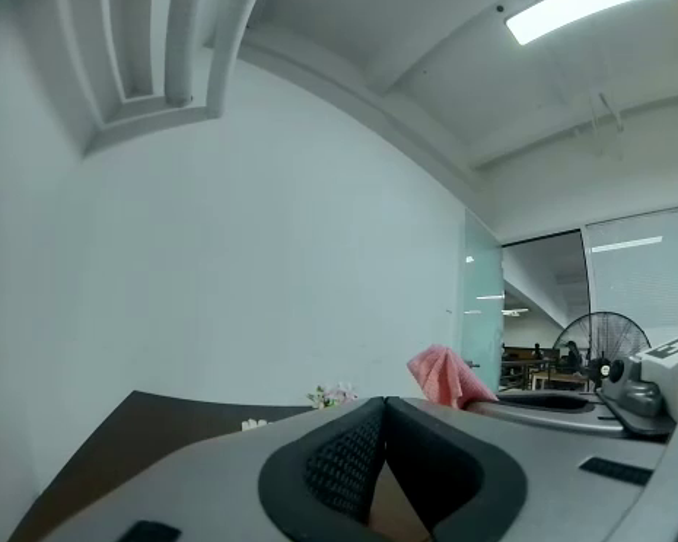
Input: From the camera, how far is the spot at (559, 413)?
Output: 2.9 inches
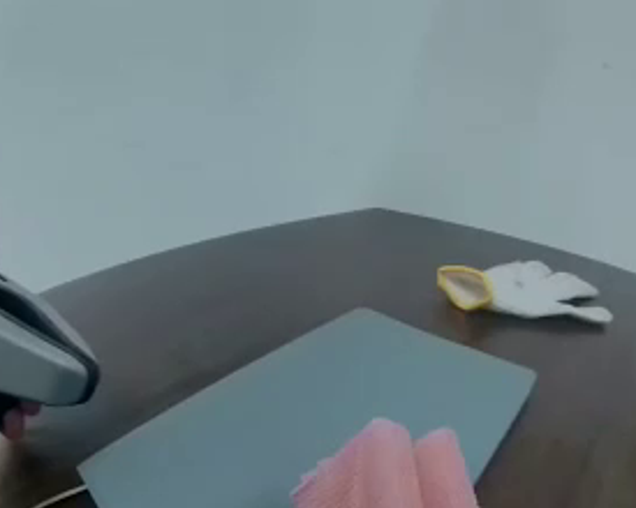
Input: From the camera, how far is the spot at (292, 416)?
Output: 7.0 inches
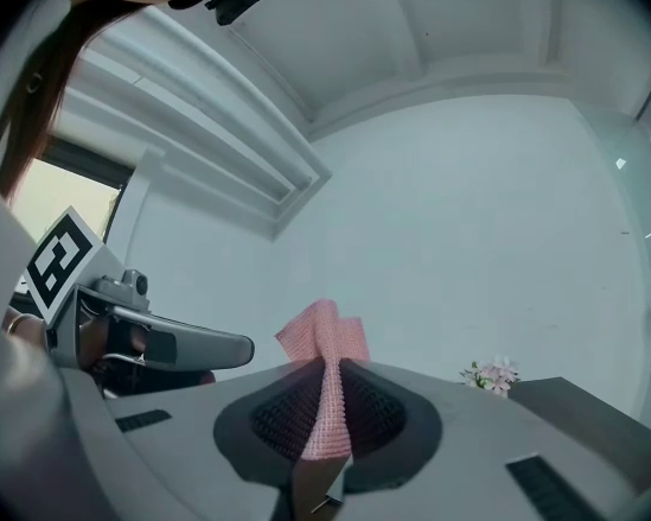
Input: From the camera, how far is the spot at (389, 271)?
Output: 36.7 inches
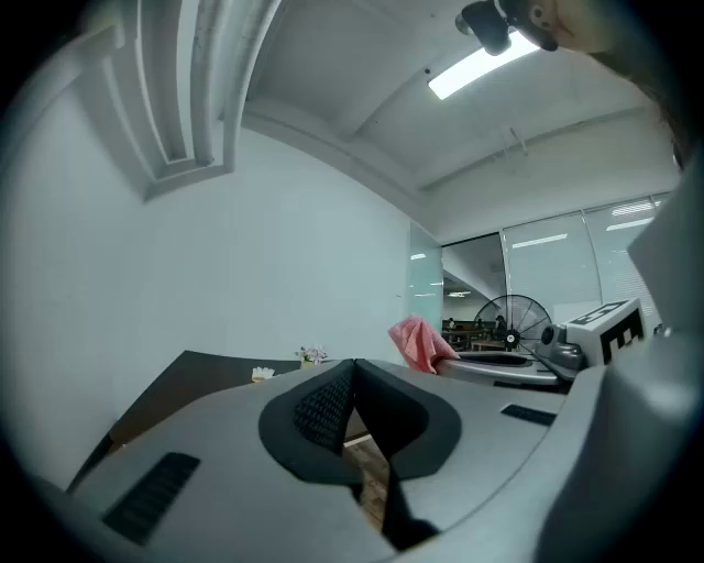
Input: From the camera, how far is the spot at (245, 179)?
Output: 41.6 inches
